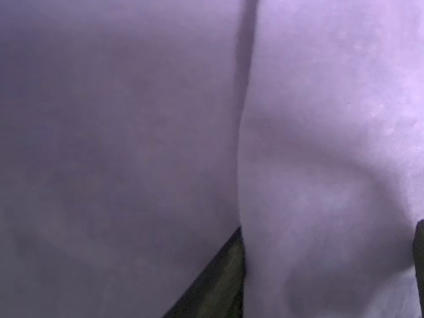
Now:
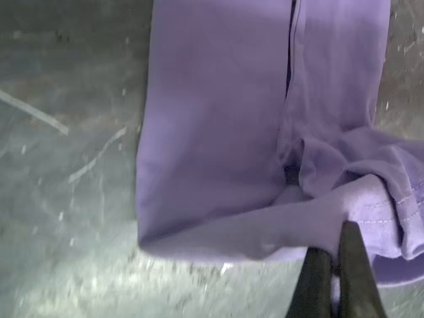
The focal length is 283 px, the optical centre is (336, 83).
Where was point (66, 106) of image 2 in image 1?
out of view
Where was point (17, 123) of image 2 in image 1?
out of view
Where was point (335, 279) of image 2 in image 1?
on the gripper
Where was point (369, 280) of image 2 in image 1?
on the gripper
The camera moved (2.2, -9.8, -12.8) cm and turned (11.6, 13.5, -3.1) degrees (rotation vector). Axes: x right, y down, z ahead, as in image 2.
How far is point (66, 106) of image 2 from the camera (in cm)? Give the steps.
Match in image 1: out of view, so can't triangulate
Depth ≈ 14.6 cm
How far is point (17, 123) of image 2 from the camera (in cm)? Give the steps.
Match in image 1: out of view, so can't triangulate
Depth ≈ 13.5 cm
